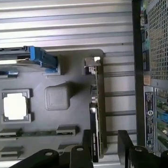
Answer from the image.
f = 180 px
Guess how far the CPU at x=16, y=106 is from the lens. Give it in inches. Roughly is fine.
=> 14
What is the distance between the camera and the holder at x=69, y=69? Give it in inches. Roughly is fine.
=> 14
Find how much deeper the memory stick at x=36, y=133 is than the gpu at x=96, y=114 in this image. Give it in inches. Roughly is fine.
=> 3
depth of the spot at x=64, y=62
Give it in inches. Roughly is fine.
=> 14
Depth of the spot at x=6, y=108 from the viewer? Give it in inches. Roughly is fine.
=> 14
Compute the norm of the vector from the CPU at x=16, y=106 to the holder at x=69, y=69. Give it in inches. Roughly is fine.
=> 5
Give me the depth of the spot at x=123, y=74. Give it in inches. Roughly is fine.
=> 14
How far off is the memory stick at x=36, y=133 from the spot at x=6, y=108? Give it in inches. Roughly is fine.
=> 3
